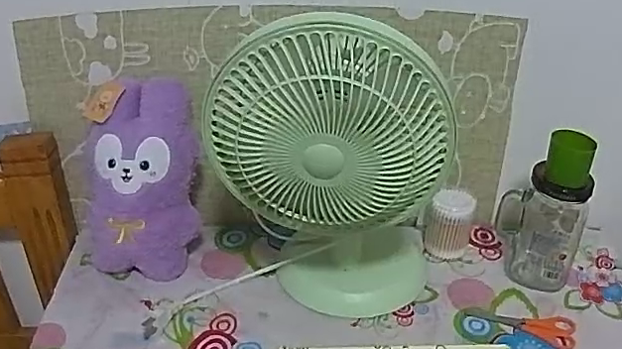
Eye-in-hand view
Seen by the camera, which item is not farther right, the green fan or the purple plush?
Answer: the purple plush
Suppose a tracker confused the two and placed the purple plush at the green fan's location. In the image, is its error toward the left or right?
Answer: right
